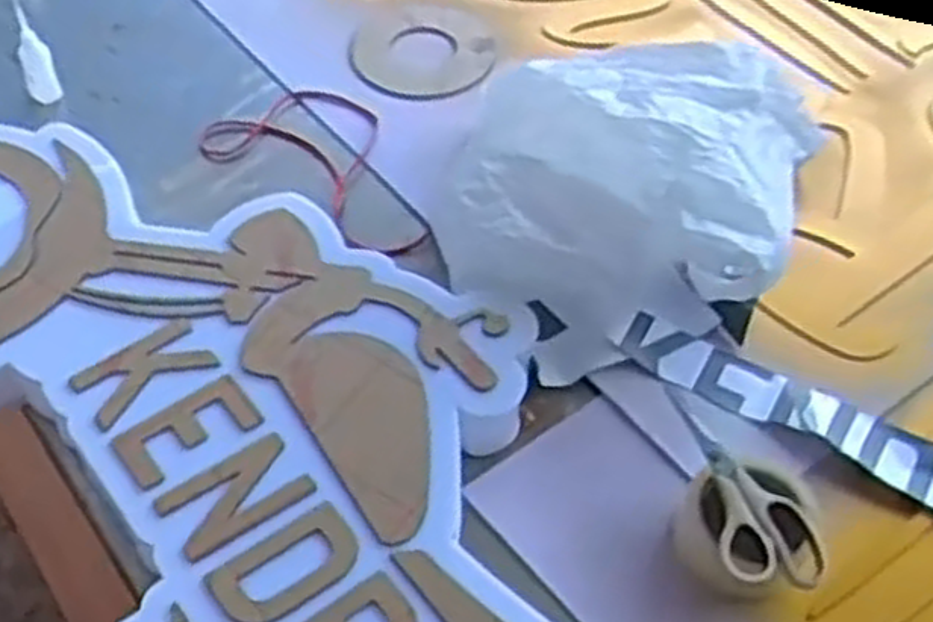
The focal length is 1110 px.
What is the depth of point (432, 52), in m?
1.24
